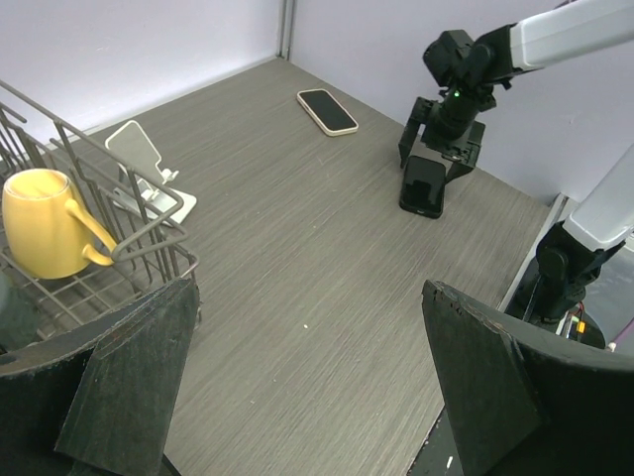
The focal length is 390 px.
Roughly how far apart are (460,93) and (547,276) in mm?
279

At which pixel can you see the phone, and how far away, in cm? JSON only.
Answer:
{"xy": [425, 189], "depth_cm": 69.3}

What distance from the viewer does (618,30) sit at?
0.379 meters

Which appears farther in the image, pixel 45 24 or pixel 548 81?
pixel 548 81

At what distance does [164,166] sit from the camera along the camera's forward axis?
2.117ft

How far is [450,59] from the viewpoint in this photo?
22.07 inches

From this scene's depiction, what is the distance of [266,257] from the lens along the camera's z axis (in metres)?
0.561

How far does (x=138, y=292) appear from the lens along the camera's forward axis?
482 mm

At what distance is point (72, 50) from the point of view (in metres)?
0.601

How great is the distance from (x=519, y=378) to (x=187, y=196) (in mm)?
580

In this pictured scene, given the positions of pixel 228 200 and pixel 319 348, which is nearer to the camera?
pixel 319 348

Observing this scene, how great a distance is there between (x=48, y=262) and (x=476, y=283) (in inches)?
22.23

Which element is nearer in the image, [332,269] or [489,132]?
[332,269]

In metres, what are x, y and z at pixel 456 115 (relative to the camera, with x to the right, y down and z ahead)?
(0.209, -0.188, 0.586)

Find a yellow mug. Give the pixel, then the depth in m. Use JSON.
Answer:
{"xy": [45, 223], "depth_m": 0.390}

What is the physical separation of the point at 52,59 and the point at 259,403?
59.0cm

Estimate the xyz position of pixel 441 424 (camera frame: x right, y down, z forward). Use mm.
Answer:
(143, 214, 447)

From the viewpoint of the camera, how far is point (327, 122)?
0.785 m

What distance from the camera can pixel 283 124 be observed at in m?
0.773
